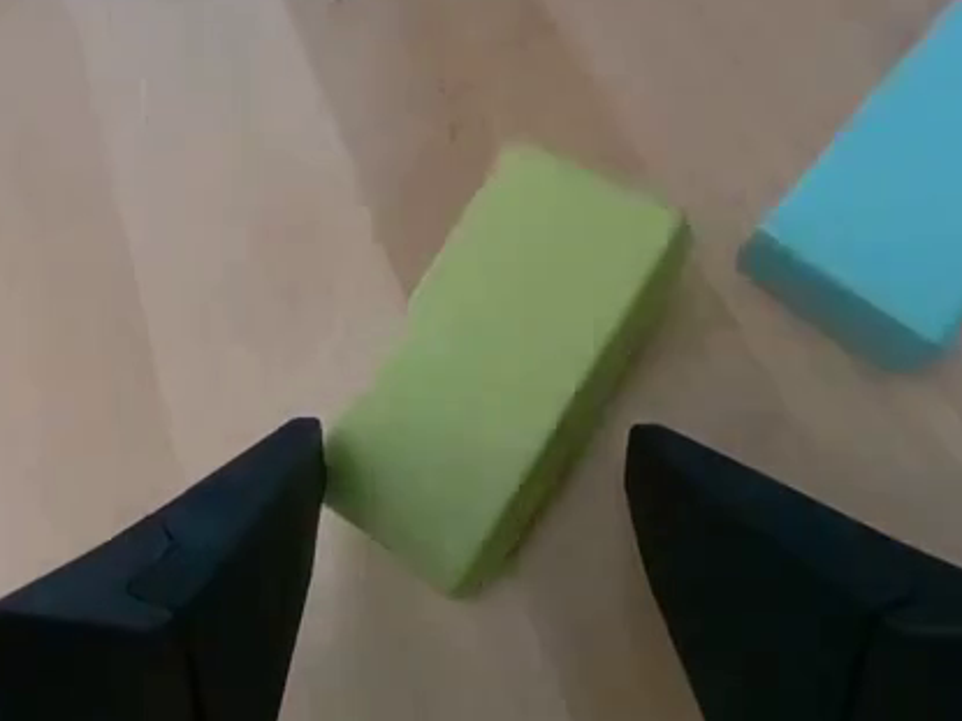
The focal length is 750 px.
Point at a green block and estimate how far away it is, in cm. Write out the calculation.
Location: (457, 441)
Edge pixels: (391, 550), (610, 184)
Apparent span = sqrt((610 - 391)^2 + (550 - 184)^2) = 427 px
Real span ≈ 6.0 cm
Distance = focal length * real span / apparent span = 750 * 6.0 / 427 = 10.5 cm
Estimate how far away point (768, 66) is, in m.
0.122
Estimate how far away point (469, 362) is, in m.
0.106
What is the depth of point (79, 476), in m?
0.120
